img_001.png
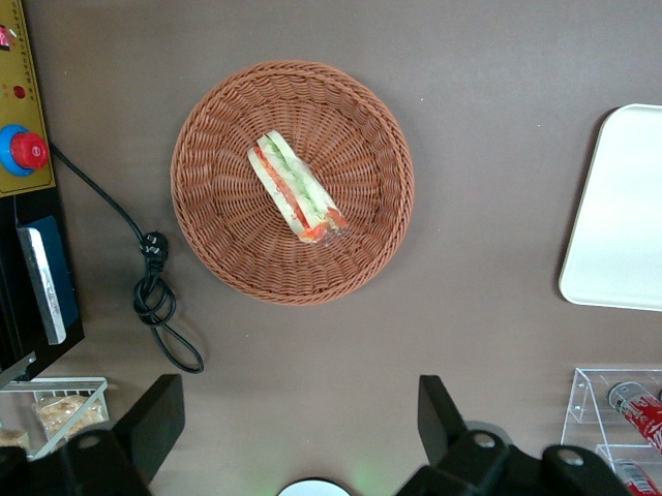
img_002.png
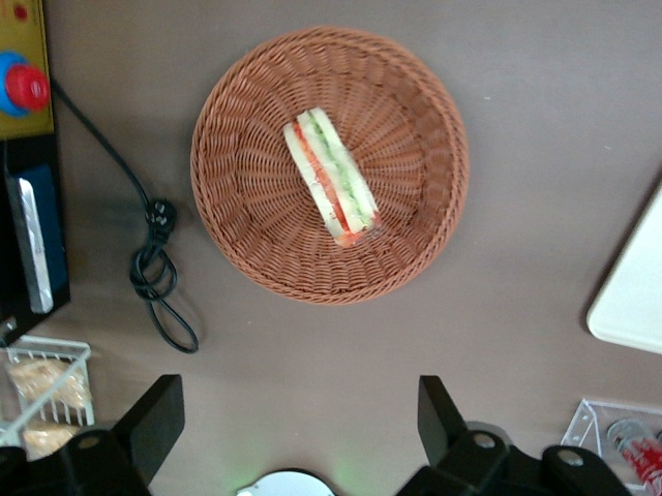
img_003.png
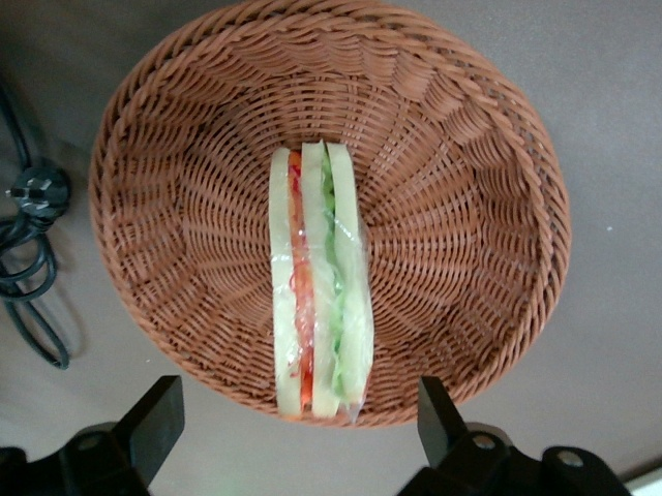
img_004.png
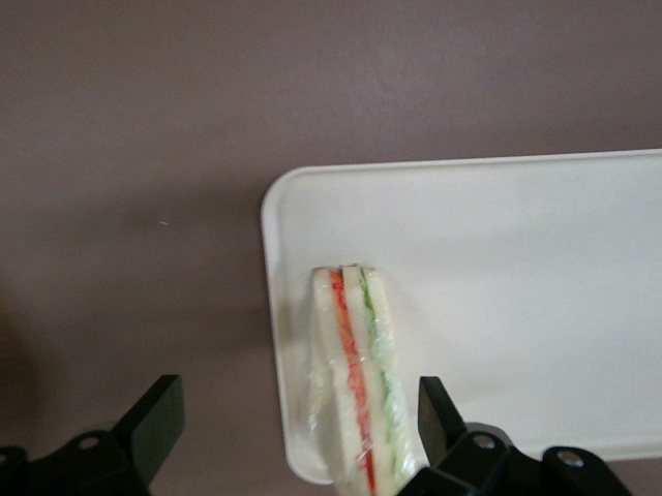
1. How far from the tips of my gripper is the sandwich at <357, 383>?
about 3.7 inches
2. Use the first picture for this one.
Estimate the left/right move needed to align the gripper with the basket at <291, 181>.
left 1.3 inches
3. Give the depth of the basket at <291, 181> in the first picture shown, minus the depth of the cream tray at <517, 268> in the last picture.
5.2 inches
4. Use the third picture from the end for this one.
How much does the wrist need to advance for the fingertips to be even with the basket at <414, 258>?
about 11.6 inches
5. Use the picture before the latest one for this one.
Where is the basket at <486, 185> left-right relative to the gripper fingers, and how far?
right 4.1 inches
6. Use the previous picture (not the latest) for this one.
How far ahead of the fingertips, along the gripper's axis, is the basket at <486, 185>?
about 3.6 inches
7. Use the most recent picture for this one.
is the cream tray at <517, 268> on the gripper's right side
yes
